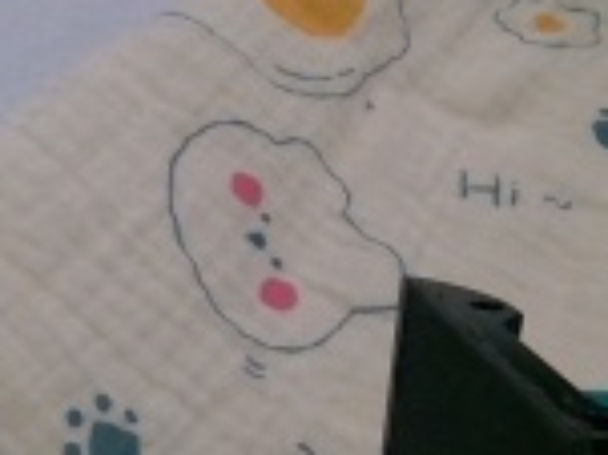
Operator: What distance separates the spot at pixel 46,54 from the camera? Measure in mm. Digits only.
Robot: 229
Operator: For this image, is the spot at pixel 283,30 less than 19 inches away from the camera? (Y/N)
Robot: Y
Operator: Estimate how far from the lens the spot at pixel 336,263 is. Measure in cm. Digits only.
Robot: 19.5
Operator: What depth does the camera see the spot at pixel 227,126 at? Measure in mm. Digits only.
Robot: 198
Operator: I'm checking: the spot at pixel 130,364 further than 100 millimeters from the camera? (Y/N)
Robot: Y
